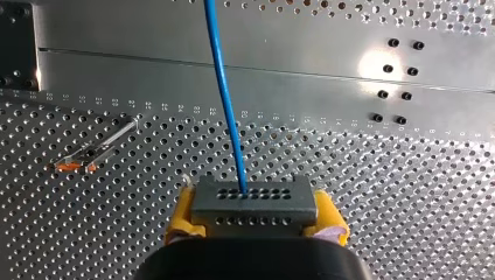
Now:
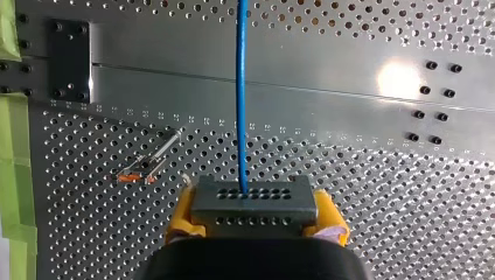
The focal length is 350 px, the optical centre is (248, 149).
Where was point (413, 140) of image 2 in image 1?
[377, 121]
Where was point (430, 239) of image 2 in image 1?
[398, 221]
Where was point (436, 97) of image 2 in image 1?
[399, 76]
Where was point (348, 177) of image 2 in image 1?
[313, 161]
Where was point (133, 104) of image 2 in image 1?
[85, 91]
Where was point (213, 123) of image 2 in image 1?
[171, 108]
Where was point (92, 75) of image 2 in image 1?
[40, 61]
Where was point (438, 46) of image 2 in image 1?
[399, 22]
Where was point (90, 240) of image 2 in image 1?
[49, 236]
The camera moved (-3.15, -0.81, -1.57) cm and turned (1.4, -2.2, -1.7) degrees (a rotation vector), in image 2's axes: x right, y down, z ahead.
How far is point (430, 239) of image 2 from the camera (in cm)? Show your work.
Match in image 1: (398, 221)
Lens distortion: small
Without the rotation = (398, 221) rotated by (-1.4, 2.2, 1.7) degrees = (413, 236)
Disparity in x = 413 - 430 = -17 px
Pixels from centre = 413 - 248 = 165 px
Depth = (focal length * move right - pixels from centre * move ahead) / disparity = (350 * (-3.15) - 165 * (-1.57)) / (-17) = (-1102.5 - (-259.05)) / (-17) = -843.45 / (-17) = 49.6 cm
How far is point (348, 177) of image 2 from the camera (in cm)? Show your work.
Match in image 1: (313, 161)
Lens distortion: small
Without the rotation = (313, 161) rotated by (-1.4, 2.2, 1.7) degrees = (327, 172)
Disparity in x = 327 - 348 = -21 px
Pixels from centre = 327 - 248 = 79 px
Depth = (focal length * move right - pixels from centre * move ahead) / disparity = (350 * (-3.15) - 79 * (-1.57)) / (-21) = (-1102.5 - (-124.03)) / (-21) = -978.47 / (-21) = 46.6 cm
